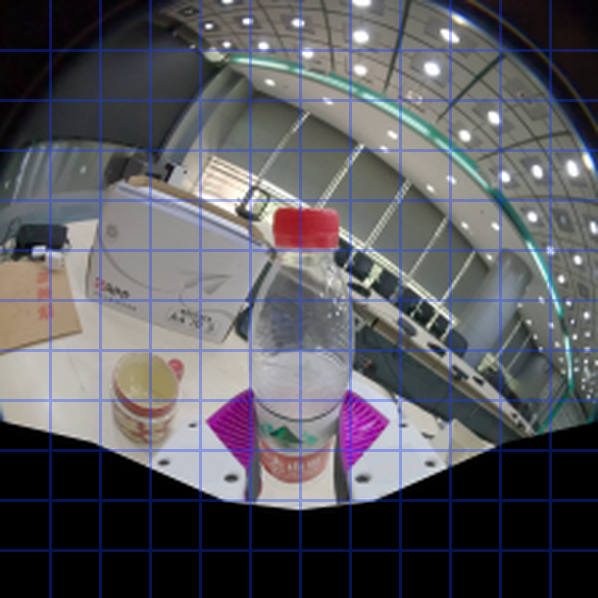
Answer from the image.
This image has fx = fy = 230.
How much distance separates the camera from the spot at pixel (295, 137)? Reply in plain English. Approximately 413 cm.
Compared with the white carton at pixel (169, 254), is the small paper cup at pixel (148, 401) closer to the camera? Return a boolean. true
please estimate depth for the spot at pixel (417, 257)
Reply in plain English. Approximately 506 cm.
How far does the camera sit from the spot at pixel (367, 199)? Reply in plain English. Somewhere near 463 cm.
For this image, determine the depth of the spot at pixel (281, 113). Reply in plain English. The spot at pixel (281, 113) sits about 390 cm away.
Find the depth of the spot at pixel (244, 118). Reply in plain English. That's 395 cm.
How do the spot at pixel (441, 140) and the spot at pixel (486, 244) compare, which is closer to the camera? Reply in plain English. That's the spot at pixel (441, 140).
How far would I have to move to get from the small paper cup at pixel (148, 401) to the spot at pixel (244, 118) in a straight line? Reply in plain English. Approximately 569 cm.
